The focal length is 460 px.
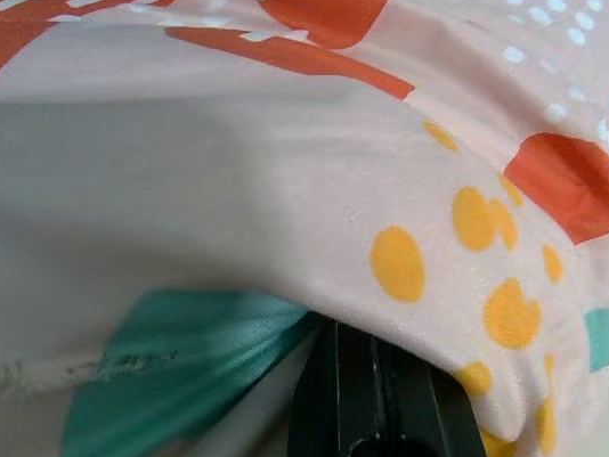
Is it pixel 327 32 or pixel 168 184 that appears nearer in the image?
pixel 168 184

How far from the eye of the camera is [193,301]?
0.076 m

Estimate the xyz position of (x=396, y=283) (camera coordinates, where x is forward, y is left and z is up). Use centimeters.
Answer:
(7.0, -1.4, -0.8)

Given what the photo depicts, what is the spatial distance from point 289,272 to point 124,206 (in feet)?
0.088

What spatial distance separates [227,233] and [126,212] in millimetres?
16

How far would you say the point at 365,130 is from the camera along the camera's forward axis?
0.082 m

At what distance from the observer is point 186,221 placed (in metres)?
0.070

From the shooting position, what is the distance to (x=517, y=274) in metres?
0.085

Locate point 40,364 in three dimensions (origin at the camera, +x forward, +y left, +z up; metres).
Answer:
(0.076, 0.043, -0.022)

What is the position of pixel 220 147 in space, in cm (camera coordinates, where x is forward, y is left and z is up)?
(7.5, 1.3, 1.3)

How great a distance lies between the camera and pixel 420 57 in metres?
0.146

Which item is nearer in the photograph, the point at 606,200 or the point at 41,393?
the point at 41,393

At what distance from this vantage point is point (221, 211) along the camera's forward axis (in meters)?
0.070

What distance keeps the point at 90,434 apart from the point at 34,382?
0.013 m

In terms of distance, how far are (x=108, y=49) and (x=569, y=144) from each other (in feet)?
0.441

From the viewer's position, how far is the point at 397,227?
7.3 cm

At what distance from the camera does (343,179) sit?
0.239 ft

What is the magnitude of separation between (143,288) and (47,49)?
0.059m

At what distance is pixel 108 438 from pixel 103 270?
0.030m

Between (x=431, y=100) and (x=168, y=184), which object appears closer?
(x=168, y=184)

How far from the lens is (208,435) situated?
3.18 inches
